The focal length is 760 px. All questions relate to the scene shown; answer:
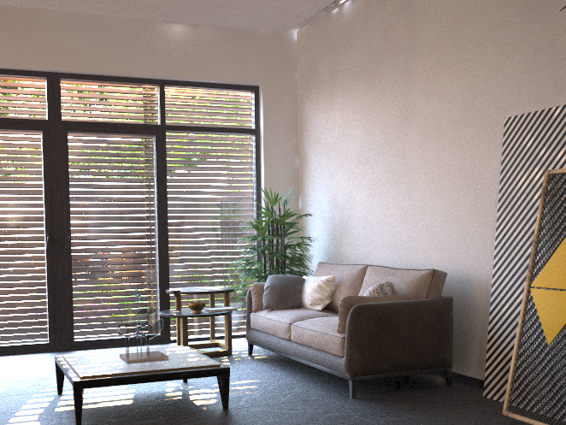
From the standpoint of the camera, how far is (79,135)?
26.8 ft

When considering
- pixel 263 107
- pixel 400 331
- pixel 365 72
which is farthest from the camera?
pixel 263 107

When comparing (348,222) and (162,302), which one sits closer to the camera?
(348,222)

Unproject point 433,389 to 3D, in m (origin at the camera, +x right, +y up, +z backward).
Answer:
(1.15, -1.35, -5.67)

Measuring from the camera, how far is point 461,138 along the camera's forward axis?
6.02m

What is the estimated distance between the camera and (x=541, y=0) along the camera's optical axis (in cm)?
520

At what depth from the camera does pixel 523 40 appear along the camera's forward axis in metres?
5.36

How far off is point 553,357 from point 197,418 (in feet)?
7.53

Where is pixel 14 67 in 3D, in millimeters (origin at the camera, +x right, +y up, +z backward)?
(-2688, 1449, -7790)

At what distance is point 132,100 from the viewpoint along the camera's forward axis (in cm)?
841

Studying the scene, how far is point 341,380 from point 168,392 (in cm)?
141

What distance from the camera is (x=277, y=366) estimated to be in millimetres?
6796

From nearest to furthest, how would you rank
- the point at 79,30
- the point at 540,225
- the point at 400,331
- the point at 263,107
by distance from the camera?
the point at 540,225
the point at 400,331
the point at 79,30
the point at 263,107

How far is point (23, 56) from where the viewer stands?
308 inches

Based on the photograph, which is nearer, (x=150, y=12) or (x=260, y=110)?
(x=150, y=12)

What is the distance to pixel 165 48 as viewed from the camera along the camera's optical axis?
8386 millimetres

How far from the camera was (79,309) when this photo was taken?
26.6 ft

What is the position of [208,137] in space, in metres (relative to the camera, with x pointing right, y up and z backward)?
(-0.85, 0.85, -8.72)

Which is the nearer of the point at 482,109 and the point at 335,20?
the point at 482,109

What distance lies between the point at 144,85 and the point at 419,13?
3278mm

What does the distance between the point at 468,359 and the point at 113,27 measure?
5036mm

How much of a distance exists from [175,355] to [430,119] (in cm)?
287

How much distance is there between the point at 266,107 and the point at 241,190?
99 centimetres
